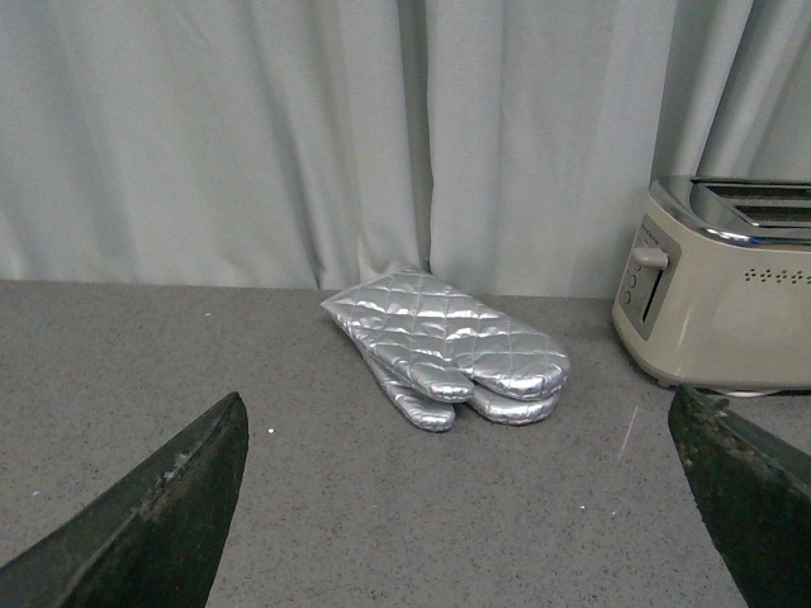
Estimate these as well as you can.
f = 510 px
Input: How far back from the lens is the silver oven mitt at pixel column 428, row 341? Reply in plain English.
Output: Seen from the camera, the silver oven mitt at pixel column 428, row 341 lies at a depth of 54.1 centimetres.
